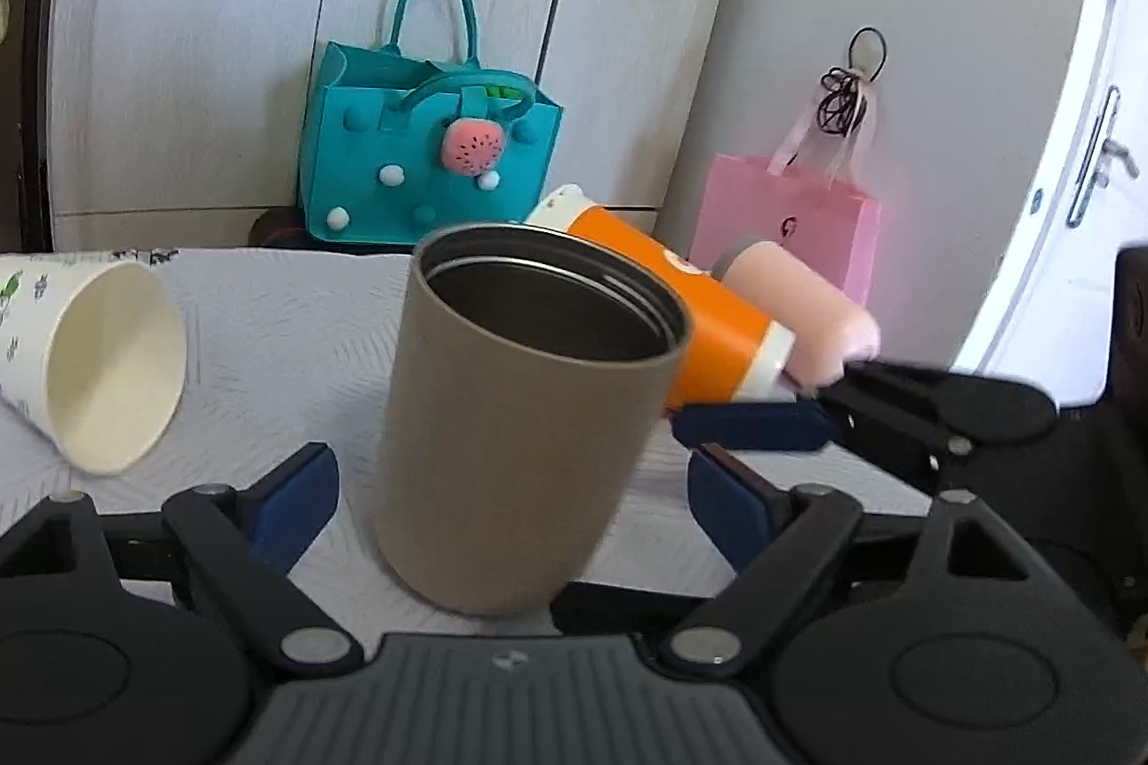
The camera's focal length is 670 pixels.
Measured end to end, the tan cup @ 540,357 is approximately 11cm.
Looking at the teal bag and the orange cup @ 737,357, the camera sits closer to the orange cup.
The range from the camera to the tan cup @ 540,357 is 14cm.
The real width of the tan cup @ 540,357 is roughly 7cm.
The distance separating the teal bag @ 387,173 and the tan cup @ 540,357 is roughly 61cm.
